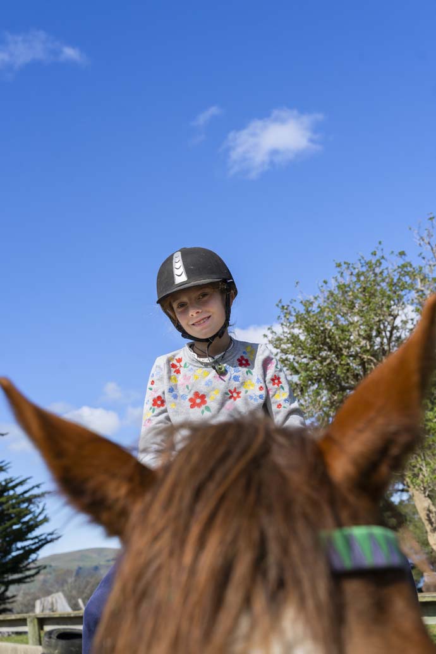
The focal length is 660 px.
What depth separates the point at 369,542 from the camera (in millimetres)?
1151

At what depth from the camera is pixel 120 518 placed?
1300mm

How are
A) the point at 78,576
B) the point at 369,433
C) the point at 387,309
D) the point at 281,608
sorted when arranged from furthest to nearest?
the point at 78,576
the point at 387,309
the point at 369,433
the point at 281,608

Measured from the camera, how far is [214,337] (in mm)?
3252

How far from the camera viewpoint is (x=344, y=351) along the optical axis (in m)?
22.0

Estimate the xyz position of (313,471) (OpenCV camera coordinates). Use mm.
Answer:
(172, 261, 1190)

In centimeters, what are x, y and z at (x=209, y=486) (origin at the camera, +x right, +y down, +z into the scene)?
(-2, 28, 117)

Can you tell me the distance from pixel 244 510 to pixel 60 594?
930 inches

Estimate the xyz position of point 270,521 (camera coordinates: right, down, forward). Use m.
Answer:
(0.09, 0.32, 1.09)

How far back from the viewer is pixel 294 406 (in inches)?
116

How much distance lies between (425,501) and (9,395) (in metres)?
21.5

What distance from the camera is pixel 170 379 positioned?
10.4 ft

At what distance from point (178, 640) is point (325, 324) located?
2182 centimetres

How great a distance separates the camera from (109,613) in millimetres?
1202

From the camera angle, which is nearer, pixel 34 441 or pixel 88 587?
pixel 34 441

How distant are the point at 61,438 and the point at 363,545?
59 cm

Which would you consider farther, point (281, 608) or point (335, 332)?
point (335, 332)

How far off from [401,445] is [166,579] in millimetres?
496

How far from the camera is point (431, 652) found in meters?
1.08

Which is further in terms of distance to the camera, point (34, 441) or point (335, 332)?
point (335, 332)

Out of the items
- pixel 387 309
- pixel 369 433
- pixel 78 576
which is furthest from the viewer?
pixel 78 576

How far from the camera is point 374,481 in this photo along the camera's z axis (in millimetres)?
1251

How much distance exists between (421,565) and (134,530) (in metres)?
0.74
